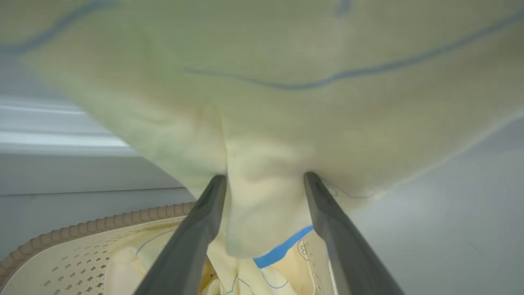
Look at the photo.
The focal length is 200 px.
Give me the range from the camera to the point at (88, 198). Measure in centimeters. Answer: The depth of the point at (88, 198) is 21.5 cm.
